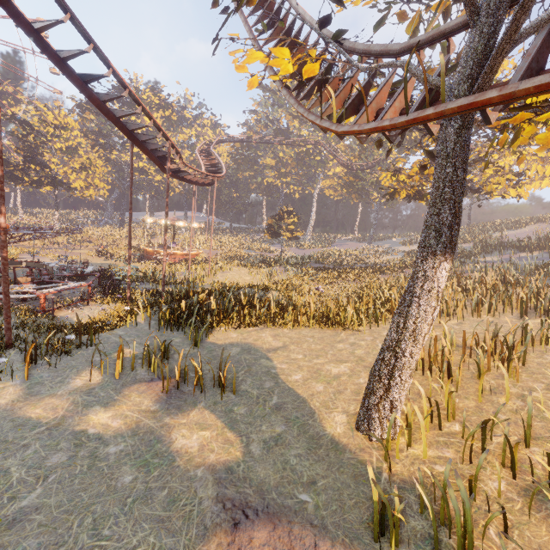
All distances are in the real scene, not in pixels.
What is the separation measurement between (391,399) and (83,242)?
53378mm

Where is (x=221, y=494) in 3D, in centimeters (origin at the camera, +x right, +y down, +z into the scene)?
(-93, 382, 479)

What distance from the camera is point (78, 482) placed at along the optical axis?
482 cm

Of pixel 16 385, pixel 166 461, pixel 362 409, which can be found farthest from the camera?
pixel 16 385

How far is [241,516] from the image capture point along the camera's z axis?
4.42m

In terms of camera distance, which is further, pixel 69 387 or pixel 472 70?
pixel 69 387

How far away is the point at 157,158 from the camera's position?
16.2m

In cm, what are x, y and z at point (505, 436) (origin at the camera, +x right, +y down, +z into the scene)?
(392, 275, 467)

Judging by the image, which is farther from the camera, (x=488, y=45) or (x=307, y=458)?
(x=307, y=458)

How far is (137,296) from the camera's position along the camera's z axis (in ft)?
61.3

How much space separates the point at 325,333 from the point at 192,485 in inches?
322

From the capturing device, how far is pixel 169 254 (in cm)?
3444

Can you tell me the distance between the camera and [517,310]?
12.9 metres

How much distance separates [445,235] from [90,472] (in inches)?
305

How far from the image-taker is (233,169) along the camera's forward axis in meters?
76.4

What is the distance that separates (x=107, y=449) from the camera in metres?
5.58

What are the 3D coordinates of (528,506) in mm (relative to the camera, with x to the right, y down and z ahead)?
(3788, 3454, 4102)

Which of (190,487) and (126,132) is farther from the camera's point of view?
(126,132)

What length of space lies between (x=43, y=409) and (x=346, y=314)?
39.3 ft

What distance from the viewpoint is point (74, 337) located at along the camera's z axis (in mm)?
9055

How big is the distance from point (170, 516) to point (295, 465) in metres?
2.29

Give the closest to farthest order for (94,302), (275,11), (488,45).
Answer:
1. (488,45)
2. (275,11)
3. (94,302)

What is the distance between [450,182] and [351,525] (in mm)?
5847
